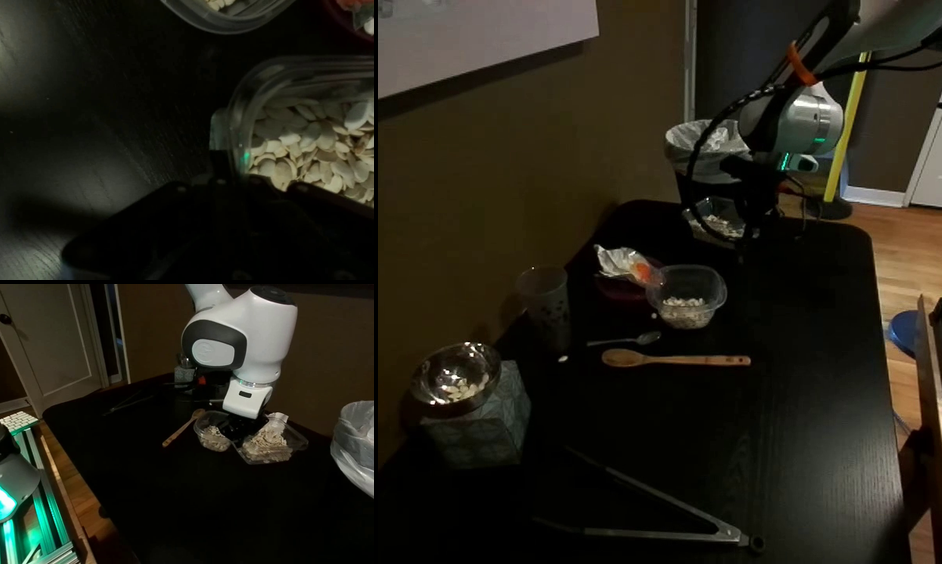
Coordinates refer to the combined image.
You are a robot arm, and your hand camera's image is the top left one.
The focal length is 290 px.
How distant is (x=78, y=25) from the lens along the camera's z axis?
263 mm

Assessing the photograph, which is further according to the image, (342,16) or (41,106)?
(342,16)

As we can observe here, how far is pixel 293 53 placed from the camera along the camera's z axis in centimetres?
31.1

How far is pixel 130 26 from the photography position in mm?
273

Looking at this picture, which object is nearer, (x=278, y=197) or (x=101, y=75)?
(x=278, y=197)

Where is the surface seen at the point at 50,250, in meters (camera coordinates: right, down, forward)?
(-0.149, 0.121, 0.302)

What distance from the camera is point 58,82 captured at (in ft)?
0.885

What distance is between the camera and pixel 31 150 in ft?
0.908

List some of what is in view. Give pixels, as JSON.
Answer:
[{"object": "clear tub", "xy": [243, 112]}]

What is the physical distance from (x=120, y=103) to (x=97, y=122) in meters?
0.030

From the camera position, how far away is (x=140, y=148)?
0.299 metres

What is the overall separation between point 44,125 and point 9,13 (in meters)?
0.106

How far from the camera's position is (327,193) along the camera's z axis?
4.77 inches

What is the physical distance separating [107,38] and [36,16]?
66 mm

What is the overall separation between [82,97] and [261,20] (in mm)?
176

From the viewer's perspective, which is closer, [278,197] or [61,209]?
[278,197]

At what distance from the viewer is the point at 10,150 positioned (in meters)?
0.273

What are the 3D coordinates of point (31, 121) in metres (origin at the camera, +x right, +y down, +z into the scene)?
(-0.153, -0.019, 0.271)
